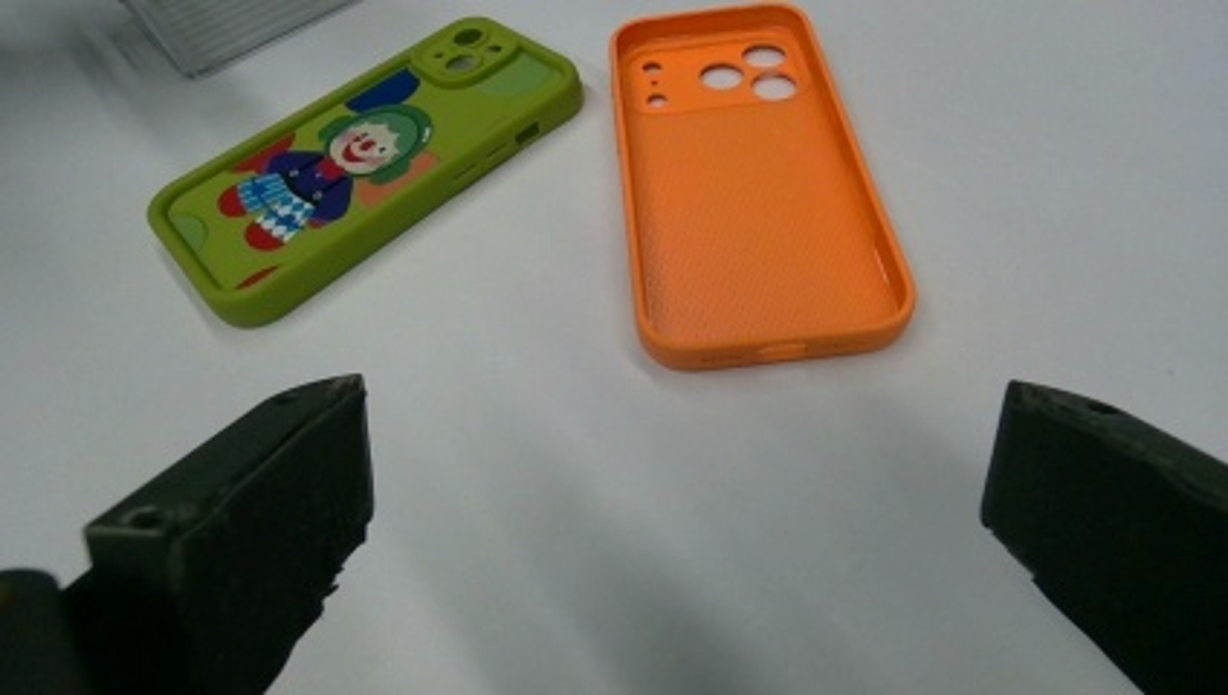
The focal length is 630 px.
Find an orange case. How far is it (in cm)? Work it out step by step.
Location: (768, 267)
Opposite edges: (625, 199), (867, 171)
Size in pixels = sqrt((867 - 625)**2 + (199 - 171)**2) = 244 px
Actual size ~ 7.6 cm
Depth = focal length * actual size / size in pixels = 630 * 7.6 / 244 = 19.6 cm
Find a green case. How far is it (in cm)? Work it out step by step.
Location: (273, 218)
Opposite edges: (188, 275), (535, 44)
Size in pixels = sqrt((535 - 188)**2 + (275 - 44)**2) = 417 px
Actual size ~ 14.9 cm
Depth = focal length * actual size / size in pixels = 630 * 14.9 / 417 = 22.5 cm
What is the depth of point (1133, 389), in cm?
15.3
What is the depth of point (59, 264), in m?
0.225
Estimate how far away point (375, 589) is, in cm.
14.9
